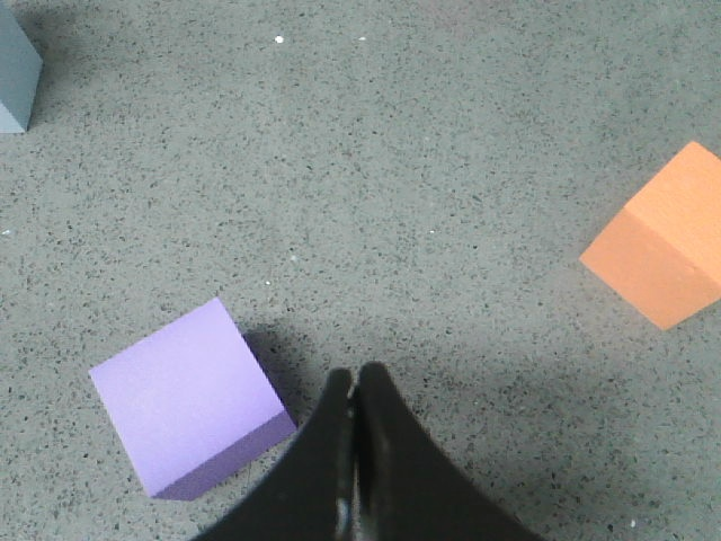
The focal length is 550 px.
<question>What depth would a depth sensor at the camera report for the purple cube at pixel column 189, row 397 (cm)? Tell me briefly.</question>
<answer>The camera is separated from the purple cube at pixel column 189, row 397 by 23.1 centimetres.</answer>
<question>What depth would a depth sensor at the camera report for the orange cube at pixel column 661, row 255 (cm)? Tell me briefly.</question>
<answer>The camera is separated from the orange cube at pixel column 661, row 255 by 27.2 centimetres.</answer>
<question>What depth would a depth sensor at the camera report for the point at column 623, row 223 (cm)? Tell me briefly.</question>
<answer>The camera is separated from the point at column 623, row 223 by 27.9 centimetres.</answer>
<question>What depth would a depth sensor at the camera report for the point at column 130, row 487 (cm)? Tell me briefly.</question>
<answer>The camera is separated from the point at column 130, row 487 by 27.1 centimetres.</answer>
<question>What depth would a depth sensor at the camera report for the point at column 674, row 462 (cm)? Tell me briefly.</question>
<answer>The camera is separated from the point at column 674, row 462 by 28.1 centimetres.</answer>
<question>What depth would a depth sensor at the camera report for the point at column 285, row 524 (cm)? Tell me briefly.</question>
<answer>The camera is separated from the point at column 285, row 524 by 6.6 centimetres.</answer>
